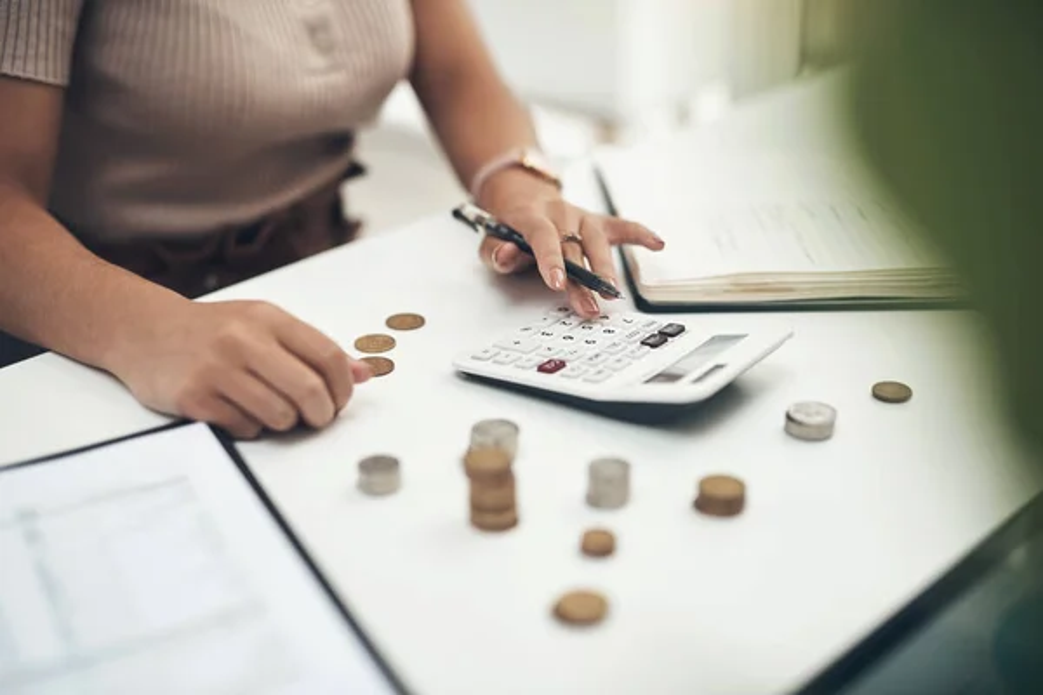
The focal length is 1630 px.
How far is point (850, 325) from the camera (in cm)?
92.9
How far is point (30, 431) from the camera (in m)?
0.829
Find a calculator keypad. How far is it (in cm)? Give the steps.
Location: (581, 344)
Edge pixels: (471, 355), (684, 334)
Apparent span = sqrt((684 - 471)^2 + (355 - 334)^2) = 214 px
Actual span ≈ 11.5 cm
Distance = focal length * actual span / apparent span = 1630 * 11.5 / 214 = 87.6 cm
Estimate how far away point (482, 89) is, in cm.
126.6
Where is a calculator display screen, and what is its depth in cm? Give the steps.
Location: (696, 358)
Edge pixels: (645, 383), (744, 336)
Apparent span = sqrt((744 - 645)^2 + (383 - 336)^2) = 110 px
Actual span ≈ 5.7 cm
Distance = focal length * actual span / apparent span = 1630 * 5.7 / 110 = 84.5 cm
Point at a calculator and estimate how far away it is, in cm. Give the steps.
Location: (617, 362)
Edge pixels: (454, 362), (777, 348)
Apparent span = sqrt((777 - 454)^2 + (362 - 348)^2) = 323 px
Actual span ≈ 17.0 cm
Distance = focal length * actual span / apparent span = 1630 * 17.0 / 323 = 85.8 cm
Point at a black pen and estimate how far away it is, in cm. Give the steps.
Location: (520, 242)
Edge pixels: (456, 207), (621, 296)
Apparent span = sqrt((621 - 456)^2 + (296 - 207)^2) = 187 px
Actual span ≈ 11.5 cm
Distance = focal length * actual span / apparent span = 1630 * 11.5 / 187 = 100.2 cm
